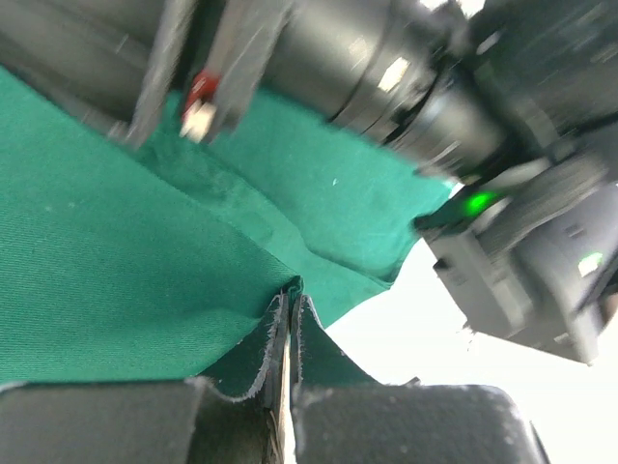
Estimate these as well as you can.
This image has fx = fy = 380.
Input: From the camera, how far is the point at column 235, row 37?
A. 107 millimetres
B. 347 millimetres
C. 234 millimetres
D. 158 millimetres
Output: A.
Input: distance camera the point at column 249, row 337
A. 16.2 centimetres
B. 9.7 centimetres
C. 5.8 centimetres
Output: B.
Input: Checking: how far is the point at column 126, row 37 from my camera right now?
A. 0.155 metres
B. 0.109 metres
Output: B.
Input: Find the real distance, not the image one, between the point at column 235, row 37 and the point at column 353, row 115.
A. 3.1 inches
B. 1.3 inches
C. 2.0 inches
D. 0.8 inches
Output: C.
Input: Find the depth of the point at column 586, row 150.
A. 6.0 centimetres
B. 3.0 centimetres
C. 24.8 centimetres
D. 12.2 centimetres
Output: D.
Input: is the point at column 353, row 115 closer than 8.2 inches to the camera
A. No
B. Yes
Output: B.
